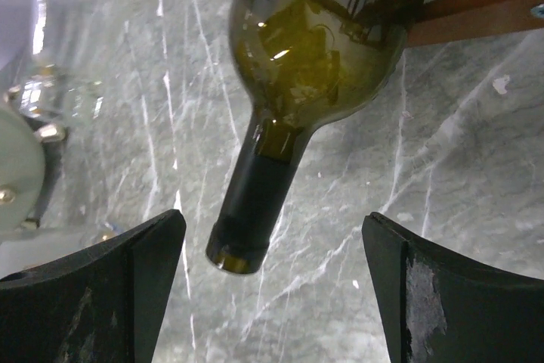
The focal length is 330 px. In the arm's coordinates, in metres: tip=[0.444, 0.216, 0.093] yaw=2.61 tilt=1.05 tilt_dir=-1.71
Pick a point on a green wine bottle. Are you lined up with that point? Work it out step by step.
Green wine bottle: pixel (318, 48)
Spot straight below the gripper: (272, 221)
Error right in the picture ≈ 0.032 m
Error up in the picture ≈ 0.065 m
Picture right, in the arm's axes = (cos(yaw), sin(yaw)) = (cos(2.61), sin(2.61)) = (-0.862, 0.507)
Picture up, in the arm's axes = (-sin(yaw), cos(yaw)) = (-0.507, -0.862)
Move = error right × picture right + error up × picture up = 0.032 × (-0.862, 0.507) + 0.065 × (-0.507, -0.862) = (-0.061, -0.040) m
Target = tip + move = (0.444, 0.216) + (-0.061, -0.040) = (0.383, 0.176) m
Distance to move = √((-0.061)² + (-0.040)²) = 0.073 m
Lined up (within 0.02 m)? 0.073 ≥ 0.02, so no
